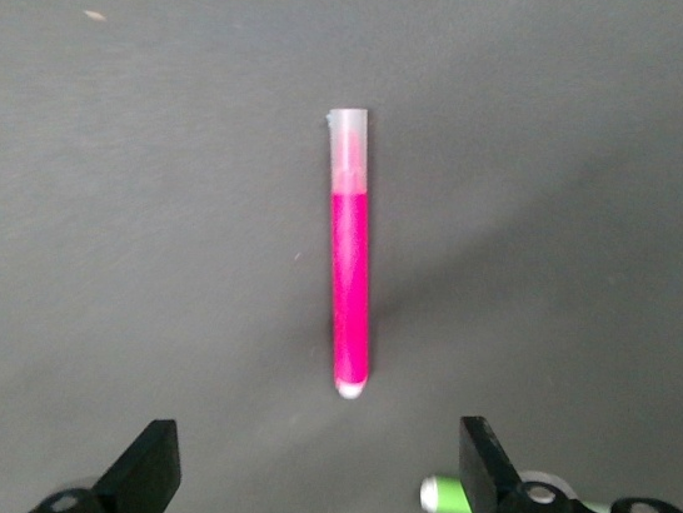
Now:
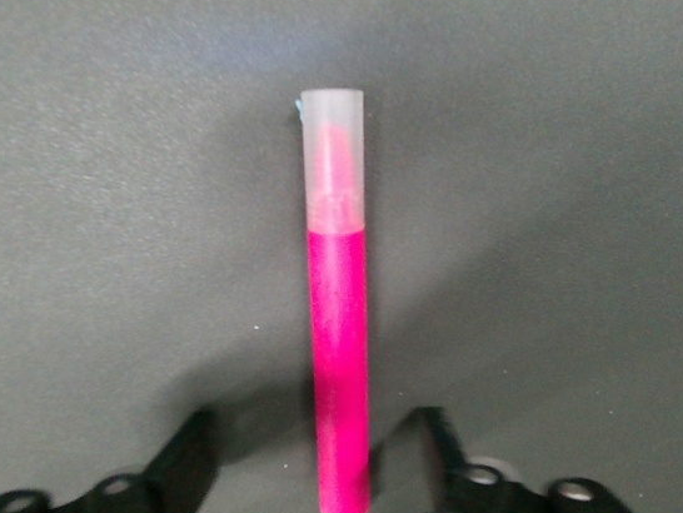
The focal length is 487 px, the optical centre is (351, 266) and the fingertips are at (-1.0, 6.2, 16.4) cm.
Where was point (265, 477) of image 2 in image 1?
[295, 358]
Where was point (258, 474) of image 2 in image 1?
[293, 358]
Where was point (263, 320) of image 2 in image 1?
[300, 252]
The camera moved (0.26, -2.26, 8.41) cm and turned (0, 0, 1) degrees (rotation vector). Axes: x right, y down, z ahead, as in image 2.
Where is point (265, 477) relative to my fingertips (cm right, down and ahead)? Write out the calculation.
Same point in image 1: (295, 358)
Lens distortion: small
Without the rotation = (295, 358) rotated by (0, 0, -1) degrees = (297, 359)
Disparity in y = 359 − 477 = -118 px
Pixels from centre = 359 − 266 = 93 px
Depth = (focal length × move down − pixels from centre × move ahead) ÷ disparity = (487 × (-2.26) − 93 × 8.41) ÷ (-118) = (-1100.62 − 782.13) ÷ (-118) = -1882.75 ÷ (-118) = 16.0 cm
Right of the camera = (x − centre x) × depth ÷ focal length = (265 − 351) × 16.0 ÷ 487 = -2.8 cm
Down from the camera = (y − centre y) × depth ÷ focal length = (477 − 266) × 16.0 ÷ 487 = 6.9 cm
Offset = (right, down, depth) − fingertips = (-2.8, 6.9, 16.0) − (-1.0, 6.2, 16.4) = (-1.8, 0.7, -0.4) cm
If I closed now, would that point be between the fingertips? yes
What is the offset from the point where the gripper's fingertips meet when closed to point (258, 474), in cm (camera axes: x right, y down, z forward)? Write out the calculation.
Same point in image 1: (293, 358)
Lens distortion: small
Without the rotation = (293, 358) rotated by (0, 0, -1) degrees = (295, 359)
Disparity in y = 359 − 474 = -115 px
Pixels from centre = 359 − 266 = 93 px
Depth = (focal length × move down − pixels from centre × move ahead) ÷ disparity = (487 × (-2.26) − 93 × 8.41) ÷ (-115) = (-1100.62 − 782.13) ÷ (-115) = -1882.75 ÷ (-115) = 16.4 cm
Right of the camera = (x − centre x) × depth ÷ focal length = (258 − 351) × 16.4 ÷ 487 = -3.1 cm
Down from the camera = (y − centre y) × depth ÷ focal length = (474 − 266) × 16.4 ÷ 487 = 7.0 cm
Offset = (right, down, depth) − fingertips = (-3.1, 7.0, 16.4) − (-1.0, 6.2, 16.4) = (-2.1, 0.8, 0.0) cm
If I closed now, would that point be between the fingertips? maybe
